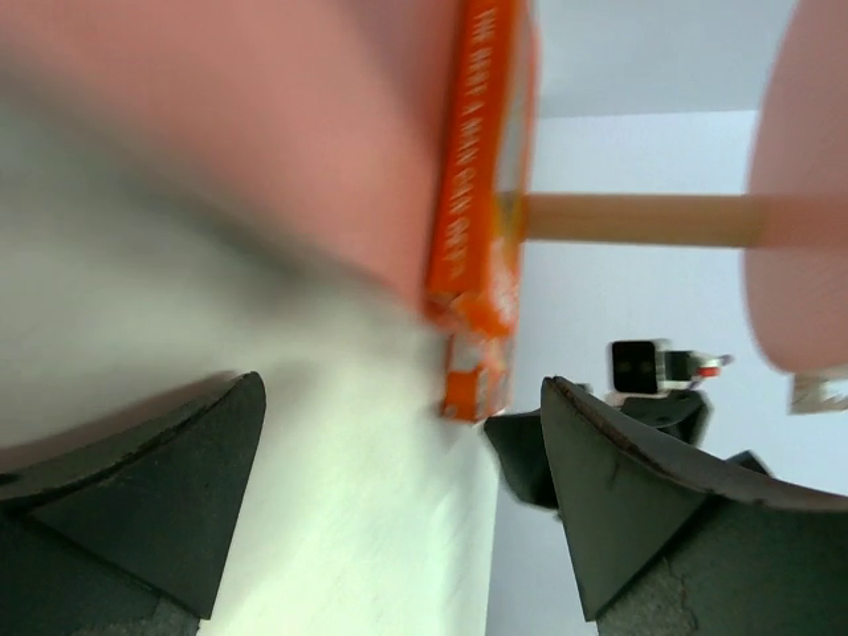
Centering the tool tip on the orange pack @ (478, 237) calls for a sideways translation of 2.7 centimetres right.
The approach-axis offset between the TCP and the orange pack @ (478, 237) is 8.1 centimetres.
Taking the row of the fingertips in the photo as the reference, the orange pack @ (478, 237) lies above it.
